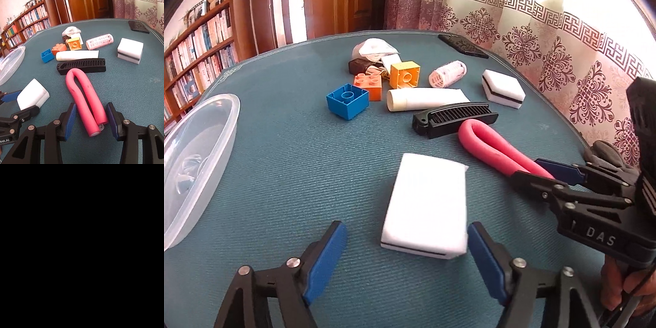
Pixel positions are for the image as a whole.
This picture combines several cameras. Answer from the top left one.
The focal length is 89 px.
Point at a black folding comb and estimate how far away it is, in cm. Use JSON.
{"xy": [82, 66], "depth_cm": 16.2}
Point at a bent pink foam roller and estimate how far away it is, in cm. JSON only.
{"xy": [92, 97], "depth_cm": 12.1}
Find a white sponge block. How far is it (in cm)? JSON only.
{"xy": [33, 93], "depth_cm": 12.6}
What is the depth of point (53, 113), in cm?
13.0
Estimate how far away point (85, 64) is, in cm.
17.0
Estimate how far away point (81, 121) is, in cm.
11.7
